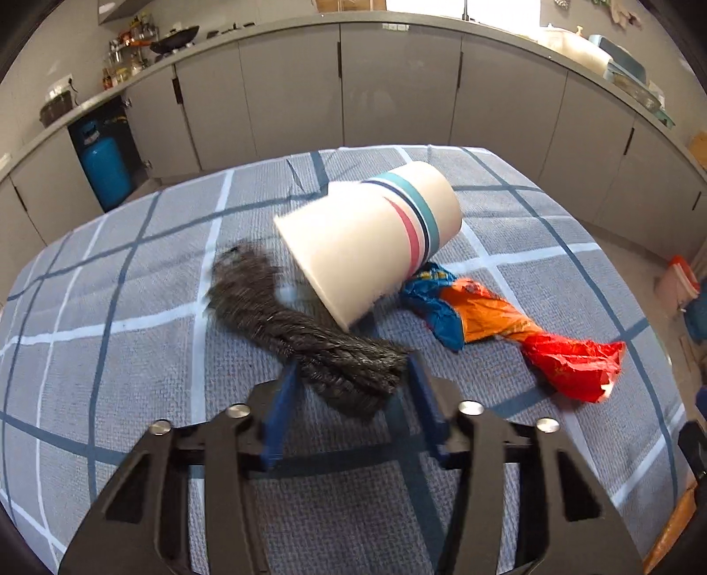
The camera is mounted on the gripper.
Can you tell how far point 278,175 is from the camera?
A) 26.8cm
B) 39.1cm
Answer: A) 26.8cm
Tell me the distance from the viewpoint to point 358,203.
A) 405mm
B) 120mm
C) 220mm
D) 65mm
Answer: B) 120mm
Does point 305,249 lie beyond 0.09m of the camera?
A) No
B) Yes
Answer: B) Yes
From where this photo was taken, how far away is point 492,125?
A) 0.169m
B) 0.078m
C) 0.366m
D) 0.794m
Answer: D) 0.794m
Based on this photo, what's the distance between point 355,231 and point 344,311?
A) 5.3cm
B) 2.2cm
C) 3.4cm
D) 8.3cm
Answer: C) 3.4cm
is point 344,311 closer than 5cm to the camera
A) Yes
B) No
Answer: B) No
